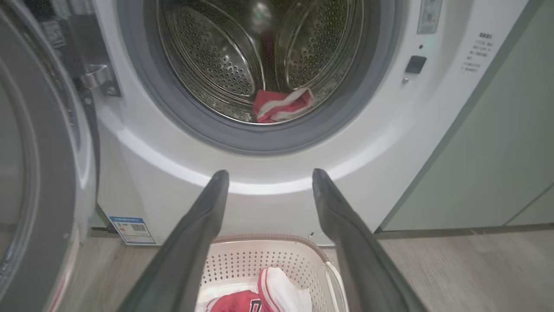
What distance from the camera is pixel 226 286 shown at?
0.460 meters

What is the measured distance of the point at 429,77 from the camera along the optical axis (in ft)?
0.953

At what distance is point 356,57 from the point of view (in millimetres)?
295

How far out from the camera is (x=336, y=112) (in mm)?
331

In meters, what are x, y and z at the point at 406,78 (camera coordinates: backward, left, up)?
(-0.296, -0.184, 0.122)

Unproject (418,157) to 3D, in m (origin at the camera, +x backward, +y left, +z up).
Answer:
(-0.371, -0.250, 0.013)

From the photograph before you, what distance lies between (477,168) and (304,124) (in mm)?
385

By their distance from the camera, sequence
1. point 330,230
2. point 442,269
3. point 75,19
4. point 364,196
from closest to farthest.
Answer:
point 330,230 → point 75,19 → point 364,196 → point 442,269

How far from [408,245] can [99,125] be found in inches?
31.53

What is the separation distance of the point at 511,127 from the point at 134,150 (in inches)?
25.74

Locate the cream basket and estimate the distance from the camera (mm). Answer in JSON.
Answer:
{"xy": [242, 260], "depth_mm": 443}

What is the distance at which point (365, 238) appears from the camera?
0.214ft

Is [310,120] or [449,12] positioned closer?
[449,12]

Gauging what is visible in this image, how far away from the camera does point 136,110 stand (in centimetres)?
30.6

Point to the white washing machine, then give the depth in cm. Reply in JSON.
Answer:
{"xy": [151, 173], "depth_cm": 36.0}

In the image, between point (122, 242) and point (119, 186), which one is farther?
point (122, 242)

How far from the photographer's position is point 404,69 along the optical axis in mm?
288

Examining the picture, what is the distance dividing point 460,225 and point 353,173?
0.457m

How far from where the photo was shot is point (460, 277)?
0.569 m
